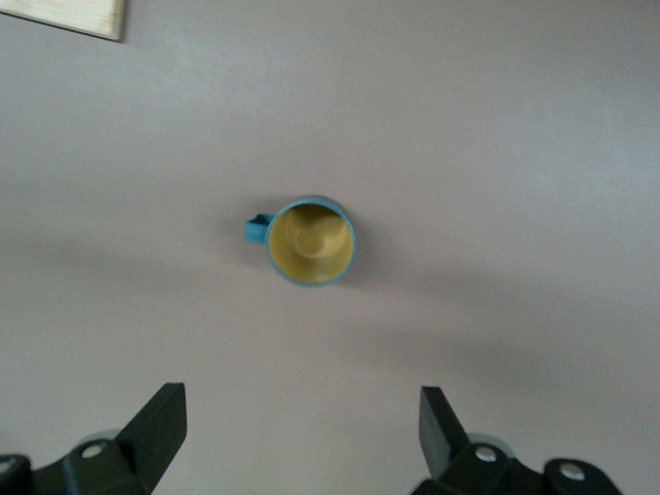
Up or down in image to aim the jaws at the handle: up
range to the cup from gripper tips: 30.5 centimetres
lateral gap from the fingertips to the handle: left 5.7 centimetres
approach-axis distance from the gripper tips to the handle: 21.9 centimetres
